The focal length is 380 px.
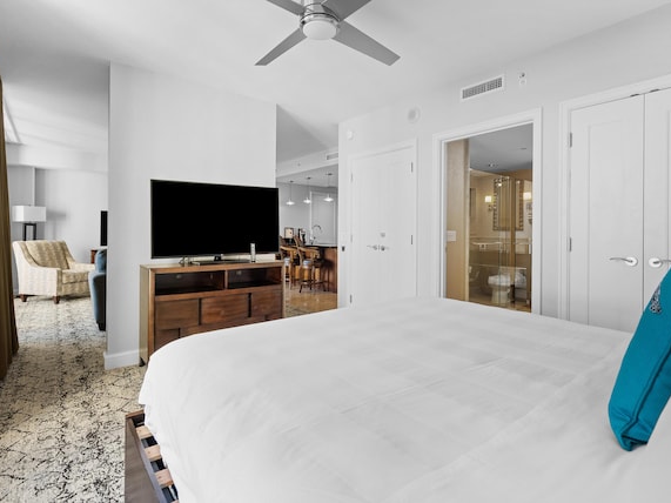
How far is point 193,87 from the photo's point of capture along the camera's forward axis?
3.87 metres

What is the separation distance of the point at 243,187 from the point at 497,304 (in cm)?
414

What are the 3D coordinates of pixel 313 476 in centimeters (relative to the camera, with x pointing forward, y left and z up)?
(69, 4, -41)

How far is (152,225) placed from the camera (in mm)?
3440

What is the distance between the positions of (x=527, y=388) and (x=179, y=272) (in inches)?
120

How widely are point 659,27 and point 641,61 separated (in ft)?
0.68

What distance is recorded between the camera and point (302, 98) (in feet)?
14.1

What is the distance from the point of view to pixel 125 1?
8.33 ft

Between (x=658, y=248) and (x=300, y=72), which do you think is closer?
(x=658, y=248)

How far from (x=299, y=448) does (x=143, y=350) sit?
3118 millimetres

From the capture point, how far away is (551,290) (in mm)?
3036

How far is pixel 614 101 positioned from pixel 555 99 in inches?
16.4

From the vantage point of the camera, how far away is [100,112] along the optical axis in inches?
196

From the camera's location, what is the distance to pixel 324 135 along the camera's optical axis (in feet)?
19.6

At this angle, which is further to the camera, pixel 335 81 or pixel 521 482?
pixel 335 81

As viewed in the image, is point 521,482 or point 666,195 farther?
point 666,195

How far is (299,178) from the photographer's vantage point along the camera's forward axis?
964cm

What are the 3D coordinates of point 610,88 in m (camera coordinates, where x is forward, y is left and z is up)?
(2.67, -1.96, 1.16)

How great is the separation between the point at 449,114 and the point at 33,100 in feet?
15.6

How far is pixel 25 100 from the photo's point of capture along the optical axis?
15.2 feet

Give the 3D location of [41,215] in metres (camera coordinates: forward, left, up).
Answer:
(6.84, 5.09, 0.62)

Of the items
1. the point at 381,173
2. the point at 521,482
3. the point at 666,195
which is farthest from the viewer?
the point at 381,173

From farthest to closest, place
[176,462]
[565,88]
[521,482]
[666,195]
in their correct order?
1. [565,88]
2. [666,195]
3. [176,462]
4. [521,482]
